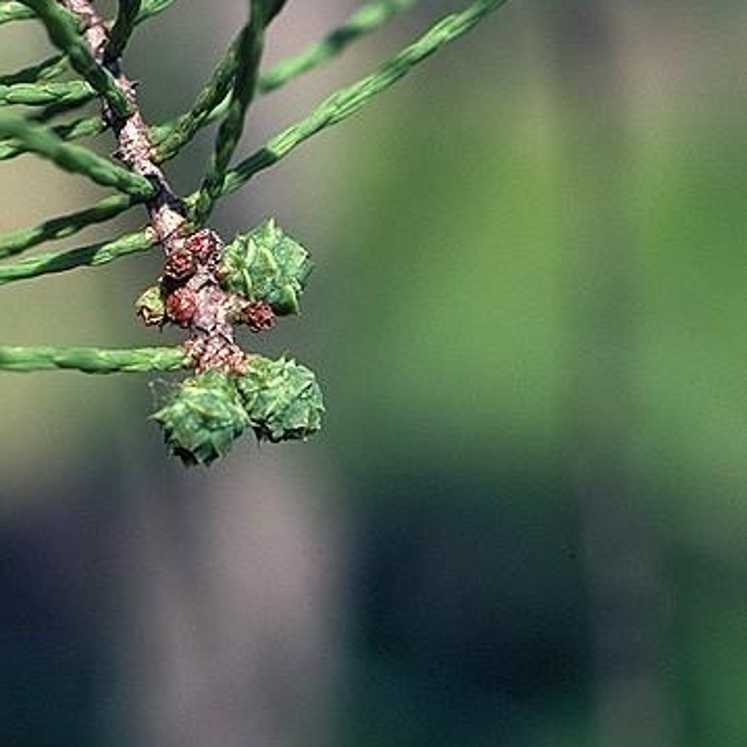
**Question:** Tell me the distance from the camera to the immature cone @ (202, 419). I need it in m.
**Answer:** 0.33 m

